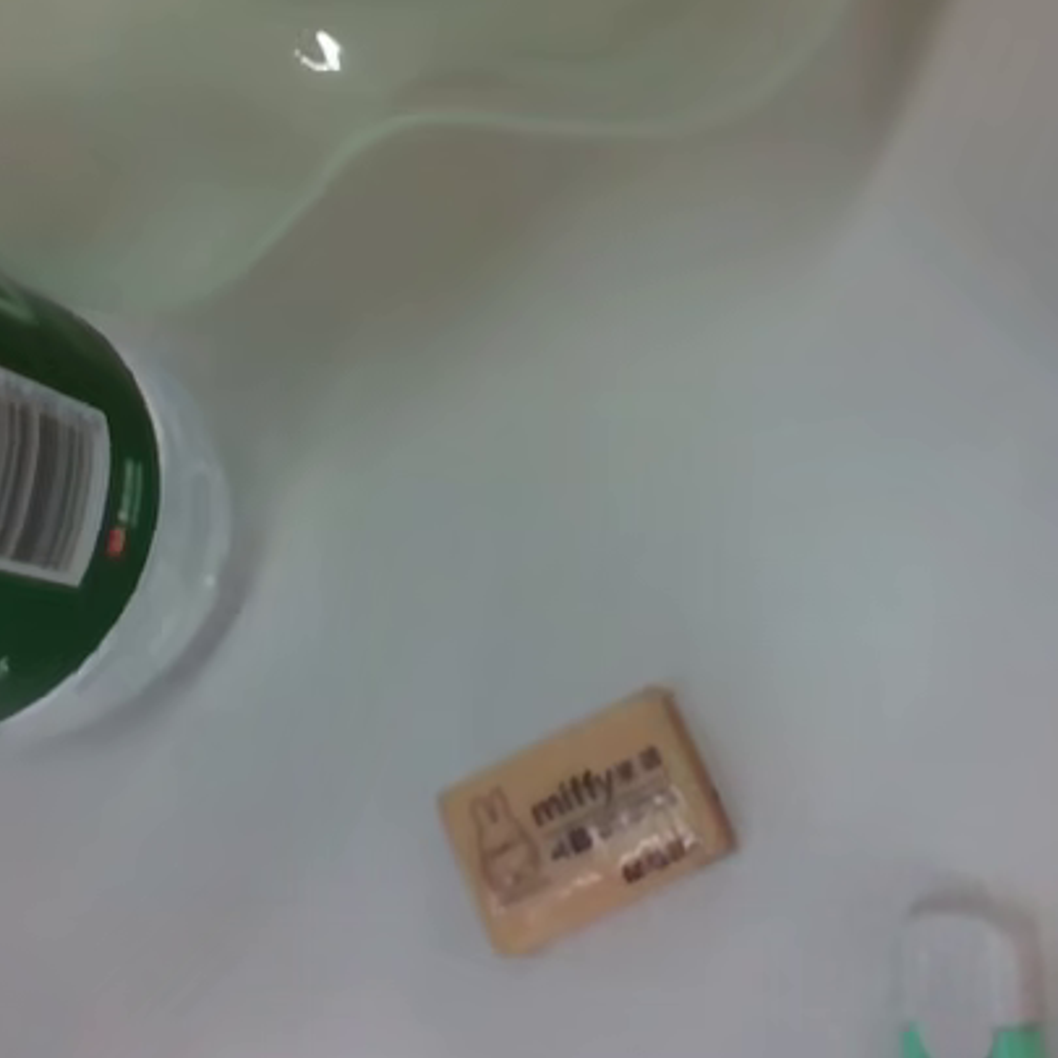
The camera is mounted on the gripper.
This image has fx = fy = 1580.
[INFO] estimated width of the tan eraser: 2.2 cm
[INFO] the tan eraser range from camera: 19.2 cm
